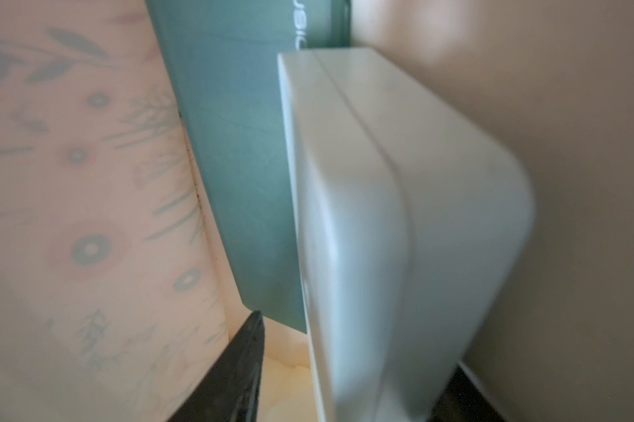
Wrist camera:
1. How should the TCP move, along its own three axes, to reach the teal case at (x=229, y=121)? (in centimetres)
Shift 3.7 centimeters left, 5.8 centimeters up and 3.5 centimeters forward.
